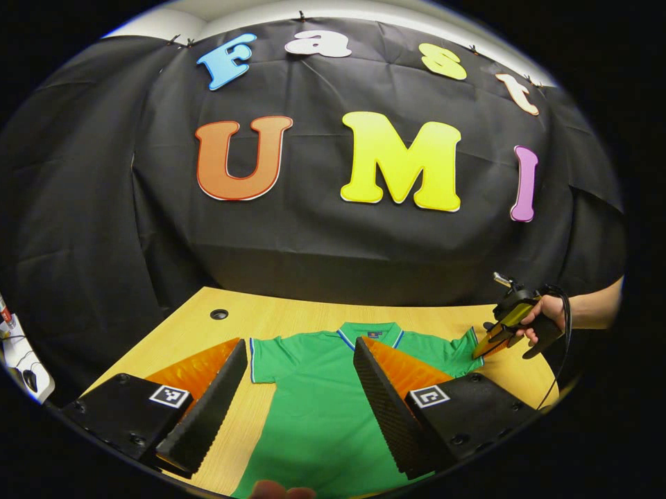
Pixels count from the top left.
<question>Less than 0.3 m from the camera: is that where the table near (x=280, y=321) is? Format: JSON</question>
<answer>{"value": false}</answer>
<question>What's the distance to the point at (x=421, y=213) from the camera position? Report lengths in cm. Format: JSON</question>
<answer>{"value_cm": 58.9}</answer>
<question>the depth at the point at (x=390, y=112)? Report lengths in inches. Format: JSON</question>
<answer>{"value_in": 20.1}</answer>
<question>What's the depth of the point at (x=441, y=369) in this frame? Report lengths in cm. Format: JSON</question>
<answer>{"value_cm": 37.0}</answer>
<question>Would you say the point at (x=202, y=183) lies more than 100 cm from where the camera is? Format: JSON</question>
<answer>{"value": false}</answer>
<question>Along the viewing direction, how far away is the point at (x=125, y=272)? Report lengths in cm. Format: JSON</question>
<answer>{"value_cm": 49.3}</answer>
